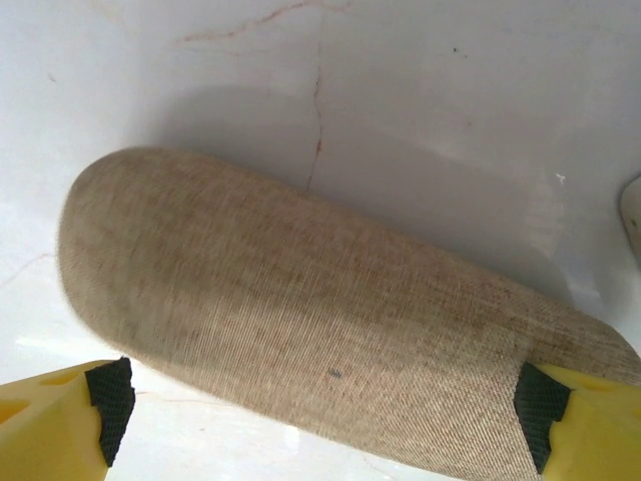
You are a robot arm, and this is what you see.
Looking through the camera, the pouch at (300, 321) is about 4 inches away.
